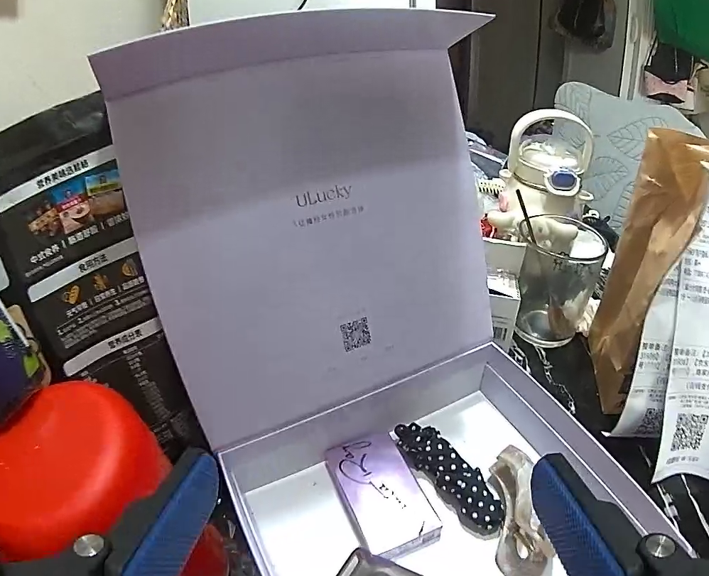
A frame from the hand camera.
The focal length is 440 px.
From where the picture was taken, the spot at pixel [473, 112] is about 138.8 inches away.
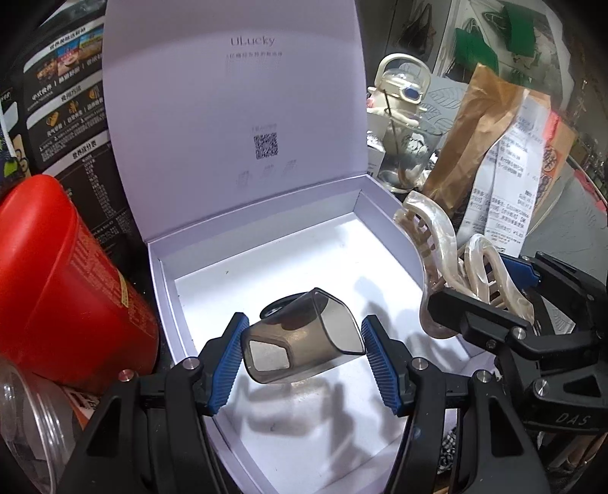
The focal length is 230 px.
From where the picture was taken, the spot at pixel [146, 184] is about 5.1 inches away.
